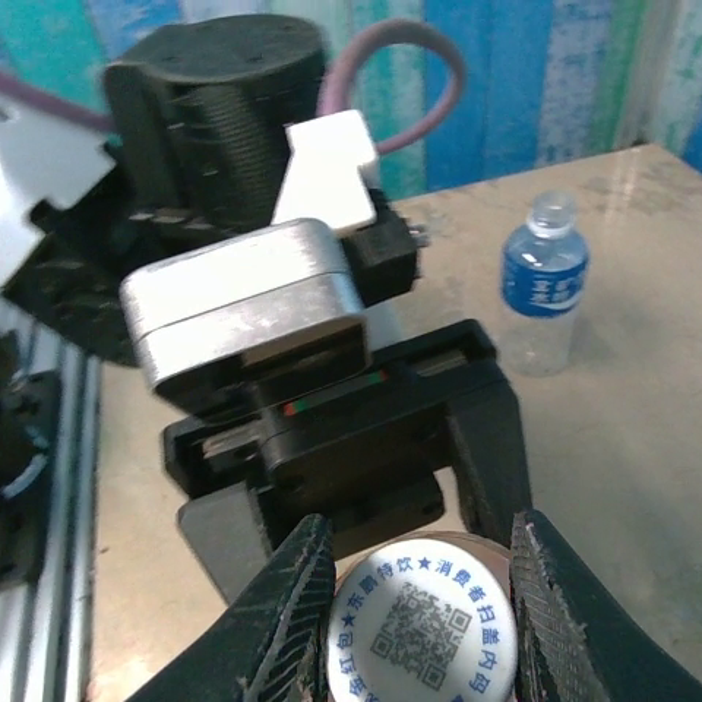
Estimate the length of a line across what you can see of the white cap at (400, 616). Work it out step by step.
Real size ≈ 2.0 cm
Edge pixels: (329, 616), (514, 616)
Size in the image = 514 - 329 = 185 px
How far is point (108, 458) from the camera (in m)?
0.453
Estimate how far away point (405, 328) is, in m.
0.541
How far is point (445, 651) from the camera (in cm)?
7.5
